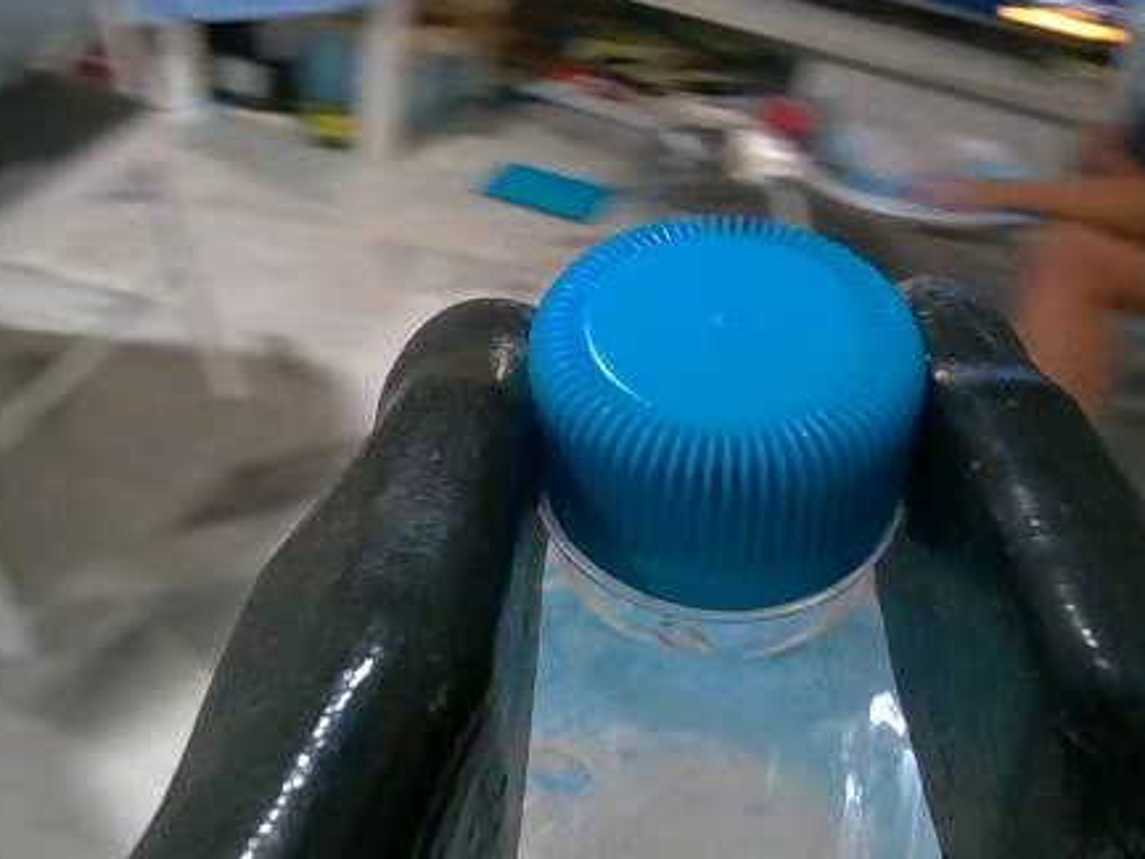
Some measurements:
Input: I'm about to grab the blue ribbed cap. How wide is it in mm? Use a full sentence.
Output: To grasp the blue ribbed cap, the gripper must open about 27 millimetres.
Input: If I'm looking through this camera, how far away is the blue ribbed cap in mm? Use a full sentence.
Output: Measured from the camera, the blue ribbed cap is 73 millimetres away.
